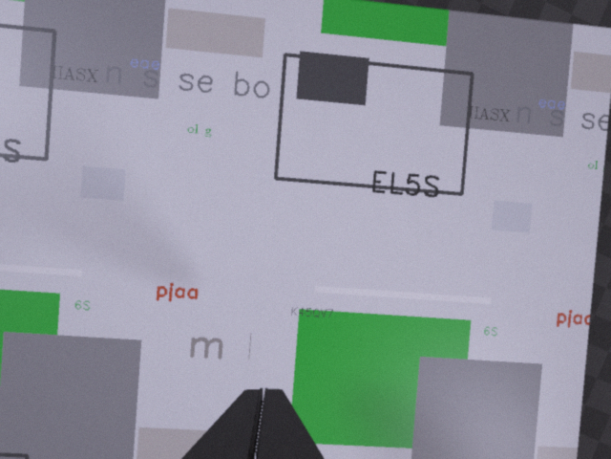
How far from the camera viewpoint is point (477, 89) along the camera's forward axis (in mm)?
175

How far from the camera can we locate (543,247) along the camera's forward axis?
0.18m

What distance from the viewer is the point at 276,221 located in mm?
172

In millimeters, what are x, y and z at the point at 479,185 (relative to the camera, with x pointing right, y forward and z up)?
(66, 176, 17)

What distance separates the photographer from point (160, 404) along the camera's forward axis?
0.560 ft

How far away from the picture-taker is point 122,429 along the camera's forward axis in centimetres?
17.0

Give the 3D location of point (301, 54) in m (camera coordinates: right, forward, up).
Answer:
(-0.002, 0.170, 0.064)

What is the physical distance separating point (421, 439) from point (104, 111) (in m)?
0.17

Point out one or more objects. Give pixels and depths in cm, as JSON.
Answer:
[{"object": "box", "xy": [296, 225], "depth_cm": 17.2}]

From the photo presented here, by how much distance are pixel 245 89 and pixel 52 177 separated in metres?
0.08

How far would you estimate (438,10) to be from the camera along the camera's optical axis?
0.17m

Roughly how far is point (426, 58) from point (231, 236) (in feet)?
0.32

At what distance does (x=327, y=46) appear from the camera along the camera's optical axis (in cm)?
17.1

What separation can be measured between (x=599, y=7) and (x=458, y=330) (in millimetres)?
184

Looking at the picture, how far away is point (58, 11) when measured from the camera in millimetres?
164
